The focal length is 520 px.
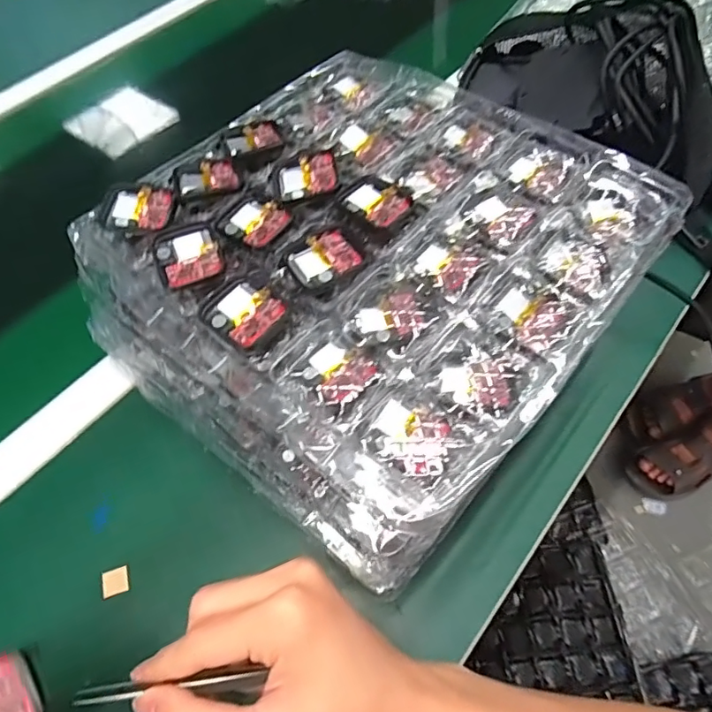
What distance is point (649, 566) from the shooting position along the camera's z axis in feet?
3.103

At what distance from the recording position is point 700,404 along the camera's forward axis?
1032 millimetres

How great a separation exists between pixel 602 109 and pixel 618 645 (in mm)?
828

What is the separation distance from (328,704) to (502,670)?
77.3 centimetres

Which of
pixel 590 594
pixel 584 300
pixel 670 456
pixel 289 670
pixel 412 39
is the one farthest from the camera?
pixel 412 39

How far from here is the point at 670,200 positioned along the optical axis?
31.1 centimetres

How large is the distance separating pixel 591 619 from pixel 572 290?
0.811 metres

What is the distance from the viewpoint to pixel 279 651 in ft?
0.749

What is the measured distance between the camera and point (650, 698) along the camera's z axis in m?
0.843

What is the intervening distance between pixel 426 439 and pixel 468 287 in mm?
93

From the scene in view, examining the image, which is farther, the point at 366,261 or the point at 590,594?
the point at 590,594

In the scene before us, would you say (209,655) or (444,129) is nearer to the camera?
(209,655)

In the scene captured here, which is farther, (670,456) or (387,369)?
(670,456)

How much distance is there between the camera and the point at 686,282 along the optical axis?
443 mm

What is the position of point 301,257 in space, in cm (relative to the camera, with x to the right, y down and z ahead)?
(-3.1, -5.6, 29.6)

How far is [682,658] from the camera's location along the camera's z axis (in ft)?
2.815

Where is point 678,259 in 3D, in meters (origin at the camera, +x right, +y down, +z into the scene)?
(0.277, -0.083, 0.448)

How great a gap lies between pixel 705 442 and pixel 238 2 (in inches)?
46.74

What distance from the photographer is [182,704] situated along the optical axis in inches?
9.26

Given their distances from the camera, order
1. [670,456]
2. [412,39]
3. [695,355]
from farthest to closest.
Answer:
[412,39] > [695,355] > [670,456]

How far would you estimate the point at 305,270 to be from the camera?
290 millimetres

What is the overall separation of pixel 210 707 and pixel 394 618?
119 mm

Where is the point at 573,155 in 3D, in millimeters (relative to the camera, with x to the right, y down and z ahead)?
(144, -132, 344)
